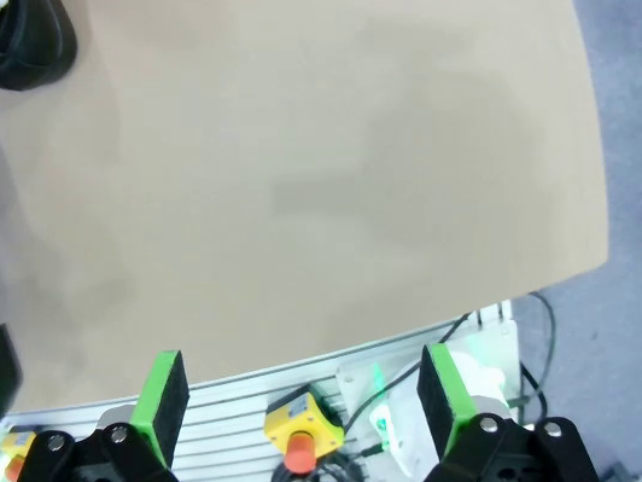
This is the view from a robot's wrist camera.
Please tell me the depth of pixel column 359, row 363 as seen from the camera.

534mm

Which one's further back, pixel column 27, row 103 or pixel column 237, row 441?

pixel column 237, row 441

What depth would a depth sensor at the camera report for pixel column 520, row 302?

1390mm

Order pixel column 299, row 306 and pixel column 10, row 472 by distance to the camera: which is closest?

pixel column 299, row 306

